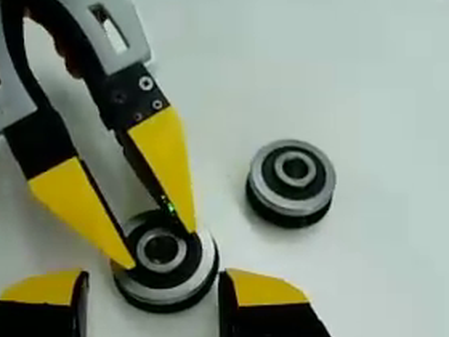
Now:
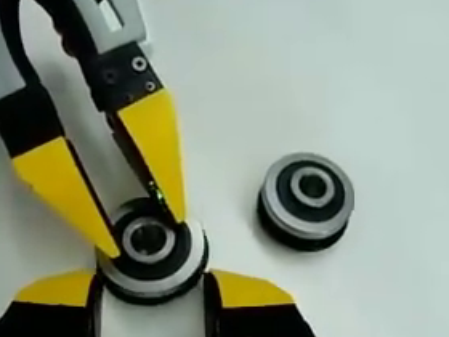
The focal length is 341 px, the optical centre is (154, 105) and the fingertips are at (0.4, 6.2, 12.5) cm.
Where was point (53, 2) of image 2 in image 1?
[56, 24]
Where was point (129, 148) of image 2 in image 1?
[139, 164]
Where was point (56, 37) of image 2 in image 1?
[60, 58]
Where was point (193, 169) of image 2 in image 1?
[199, 180]
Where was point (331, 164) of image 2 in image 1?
[314, 149]
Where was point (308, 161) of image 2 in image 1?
[293, 146]
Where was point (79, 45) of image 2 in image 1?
[85, 66]
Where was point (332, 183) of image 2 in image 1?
[314, 165]
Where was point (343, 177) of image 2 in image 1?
[326, 160]
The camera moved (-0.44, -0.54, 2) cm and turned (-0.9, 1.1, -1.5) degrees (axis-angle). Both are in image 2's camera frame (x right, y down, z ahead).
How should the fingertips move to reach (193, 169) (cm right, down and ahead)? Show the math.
In image 1: (199, 180)
Lens distortion: small
Corrected for the turn = (199, 180) rotated by (0.9, -1.1, 1.5) degrees = (190, 175)
Parallax in y = 175 − 169 = 6 px, too small to triangulate
Depth by eye ≈ 16.9 cm
Right of the camera = (x − centre x) × depth ÷ focal length = (193 − 154) × 16.9 ÷ 341 = 1.9 cm
Down from the camera = (y − centre y) × depth ÷ focal length = (169 − 105) × 16.9 ÷ 341 = 3.2 cm
Offset = (right, down, depth) − fingertips = (1.9, 3.2, 16.9) − (0.4, 6.2, 12.5) = (1.5, -3.0, 4.4) cm
Between the fingers? no
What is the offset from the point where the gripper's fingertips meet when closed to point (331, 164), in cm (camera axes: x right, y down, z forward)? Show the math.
In image 1: (314, 149)
Lens distortion: too large to triangulate
Depth by eye ≈ 14.0 cm
Right of the camera ≈ 8.1 cm
Down from the camera ≈ 2.7 cm
Offset = (right, down, depth) − fingertips = (8.1, 2.7, 14.0) − (0.4, 6.2, 12.5) = (7.7, -3.5, 1.5) cm
Between the fingers? no
